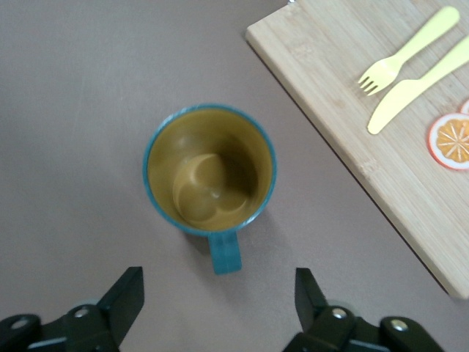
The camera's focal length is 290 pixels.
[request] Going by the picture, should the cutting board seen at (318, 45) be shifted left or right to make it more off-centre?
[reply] Right
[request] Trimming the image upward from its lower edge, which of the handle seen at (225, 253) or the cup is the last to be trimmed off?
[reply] The cup
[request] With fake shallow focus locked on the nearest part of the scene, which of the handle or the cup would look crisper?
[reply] The handle
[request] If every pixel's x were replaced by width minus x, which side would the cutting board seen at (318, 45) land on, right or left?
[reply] Left
